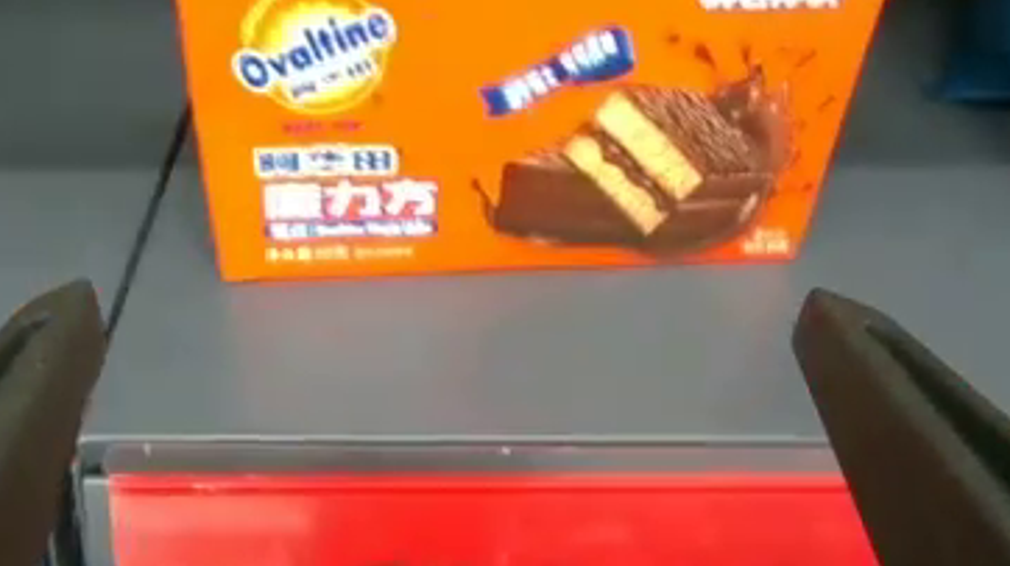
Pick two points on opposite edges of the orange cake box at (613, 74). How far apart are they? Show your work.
Real size ≈ 17.4 cm
Edges: (191, 85), (858, 69)
Apparent size = √((858 - 191)² + (85 - 69)²) = 667 px
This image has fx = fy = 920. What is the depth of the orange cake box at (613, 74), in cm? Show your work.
Distance from the camera = focal length × real size / apparent size = 920 × 17.4 / 667 = 24.0 cm
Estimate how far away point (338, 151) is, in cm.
25.1
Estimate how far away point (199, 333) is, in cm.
26.1
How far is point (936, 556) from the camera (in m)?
0.091
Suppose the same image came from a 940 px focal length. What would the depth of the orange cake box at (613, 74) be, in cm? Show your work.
Distance from the camera = focal length × real size / apparent size = 940 × 17.4 / 667 = 24.5 cm
